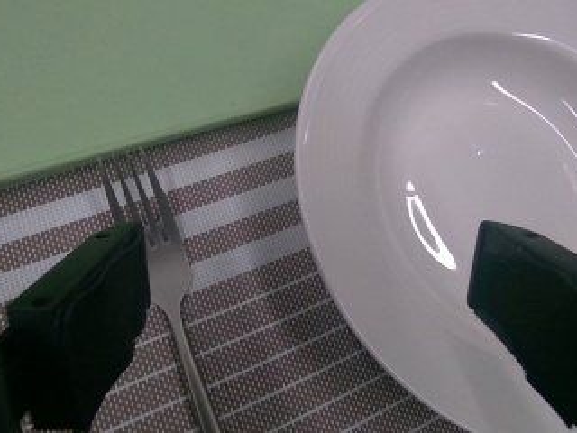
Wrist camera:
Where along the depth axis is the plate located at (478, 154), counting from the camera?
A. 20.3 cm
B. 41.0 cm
A

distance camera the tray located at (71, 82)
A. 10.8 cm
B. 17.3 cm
B

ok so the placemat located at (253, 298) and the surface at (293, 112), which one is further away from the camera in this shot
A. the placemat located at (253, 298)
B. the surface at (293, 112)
B

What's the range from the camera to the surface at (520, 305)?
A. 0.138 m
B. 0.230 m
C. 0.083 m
C

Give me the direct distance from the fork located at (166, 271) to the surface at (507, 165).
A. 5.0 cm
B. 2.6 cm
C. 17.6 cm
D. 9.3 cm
C

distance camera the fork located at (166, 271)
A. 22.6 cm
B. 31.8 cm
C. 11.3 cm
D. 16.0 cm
D

